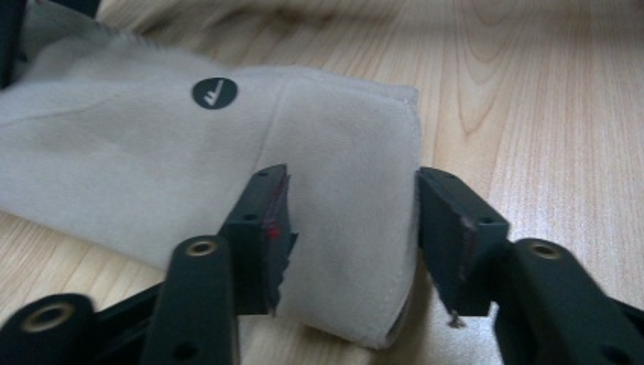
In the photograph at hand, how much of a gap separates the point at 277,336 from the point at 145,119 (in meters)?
0.093

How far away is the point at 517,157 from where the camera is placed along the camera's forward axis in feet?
0.412

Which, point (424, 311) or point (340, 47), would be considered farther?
point (340, 47)

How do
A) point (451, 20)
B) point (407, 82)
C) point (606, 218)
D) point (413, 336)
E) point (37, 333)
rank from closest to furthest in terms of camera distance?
point (37, 333) → point (413, 336) → point (606, 218) → point (407, 82) → point (451, 20)

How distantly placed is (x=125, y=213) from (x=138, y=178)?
1.4 cm

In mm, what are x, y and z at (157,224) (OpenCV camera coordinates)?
(-53, 13, 105)

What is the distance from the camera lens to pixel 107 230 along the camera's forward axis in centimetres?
10.4

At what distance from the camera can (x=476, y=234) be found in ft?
0.221

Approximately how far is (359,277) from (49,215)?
0.104 meters

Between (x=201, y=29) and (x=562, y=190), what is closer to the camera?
(x=562, y=190)

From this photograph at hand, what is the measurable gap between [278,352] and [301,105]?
0.087m

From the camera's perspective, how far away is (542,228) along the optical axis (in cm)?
11.0

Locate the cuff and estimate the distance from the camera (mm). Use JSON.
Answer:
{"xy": [350, 152], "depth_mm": 112}

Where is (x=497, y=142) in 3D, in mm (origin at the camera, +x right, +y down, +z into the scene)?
(69, -16, 130)

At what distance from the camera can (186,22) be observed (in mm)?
190

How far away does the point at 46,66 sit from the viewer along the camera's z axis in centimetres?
13.9

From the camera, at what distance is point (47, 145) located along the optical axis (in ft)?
0.391

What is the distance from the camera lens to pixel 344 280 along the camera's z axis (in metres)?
0.090
